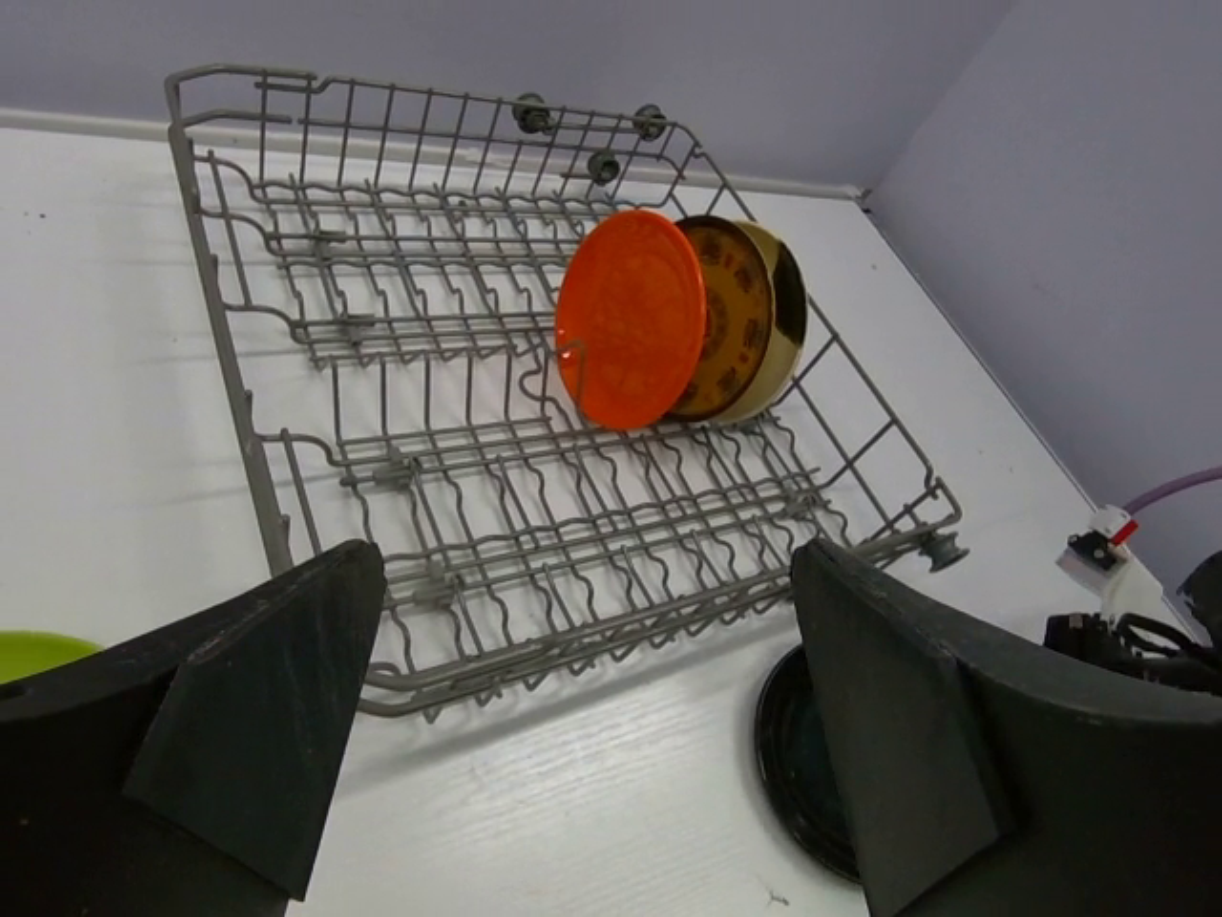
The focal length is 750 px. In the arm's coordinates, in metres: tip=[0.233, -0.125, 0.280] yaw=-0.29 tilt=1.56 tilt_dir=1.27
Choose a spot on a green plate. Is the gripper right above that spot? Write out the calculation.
Green plate: pixel (27, 650)
Where the gripper would land: (400, 840)
Offset right in the picture ≈ -0.176 m
Offset up in the picture ≈ 0.062 m
Picture right, in the arm's axes = (cos(yaw), sin(yaw)) = (cos(-0.29), sin(-0.29)) = (0.958, -0.286)
Picture up, in the arm's axes = (-sin(yaw), cos(yaw)) = (0.286, 0.958)
Move = offset right · picture right + offset up · picture up = -0.176 · (0.958, -0.286) + 0.062 · (0.286, 0.958) = (-0.151, 0.110) m
Target = tip + move = (0.233, -0.125) + (-0.151, 0.110) = (0.082, -0.015) m
Length of the move = √((-0.151)² + 0.110²) = 0.187 m
Lined up (within 0.02 m)? 0.187 ≥ 0.02, so no
